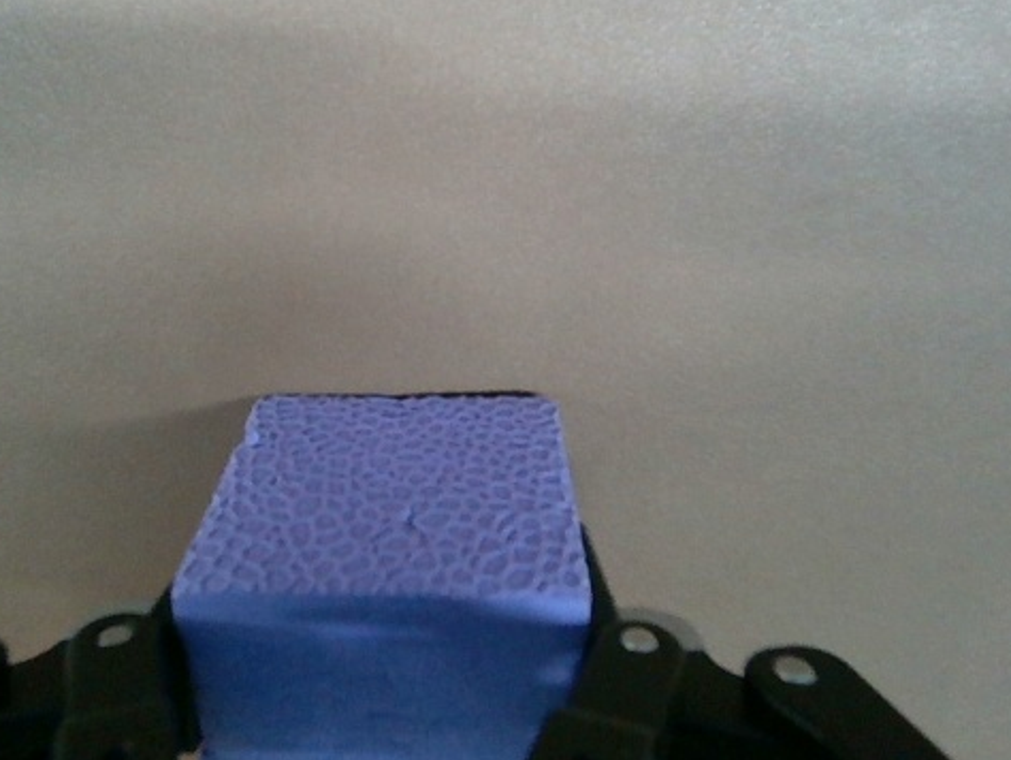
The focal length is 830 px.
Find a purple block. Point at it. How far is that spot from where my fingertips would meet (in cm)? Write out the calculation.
Where the fingertips would meet: at (400, 586), depth ≈ 16.4 cm
Purple block: at (382, 594), depth ≈ 11.5 cm
Forward = object depth − fingertip depth = 11.5 − 16.4 = -4.9 cm
Right of the fingertips ≈ 0.1 cm
Down from the fingertips ≈ -1.8 cm
Total distance = √(forward² + right² + down²) = √((-4.9)² + 0.1² + (-1.8)²) = 5.2 cm
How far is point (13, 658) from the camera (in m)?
0.180
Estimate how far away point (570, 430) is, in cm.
17.1
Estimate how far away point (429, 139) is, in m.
0.152
